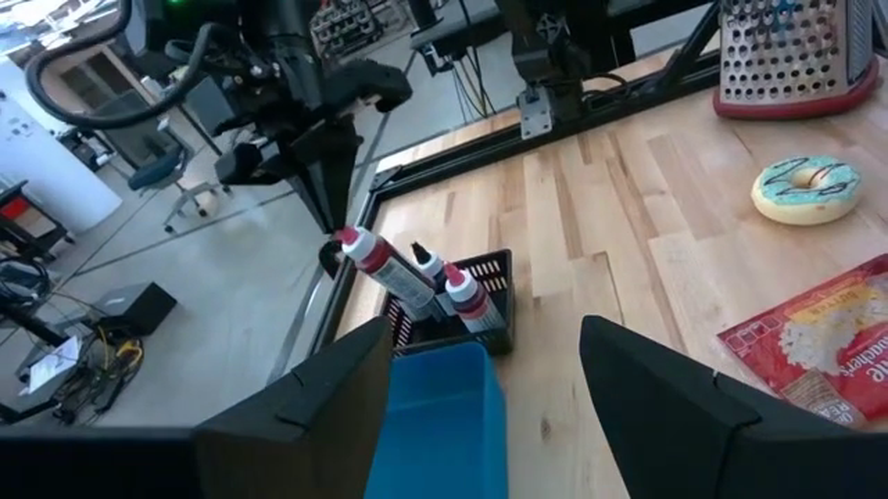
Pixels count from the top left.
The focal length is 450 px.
Suppose the red food packet located at (812, 345) and a cup placed at the exact middle of the image trade positions. Which way does the cup travel, right or left?
A: right
B: left
A: right
Suppose a bug flipped the camera feed horizontally. Would the bottle located at (473, 304) then show up to the left or right of the red food packet located at (812, 345)?
A: right
B: left
A: right
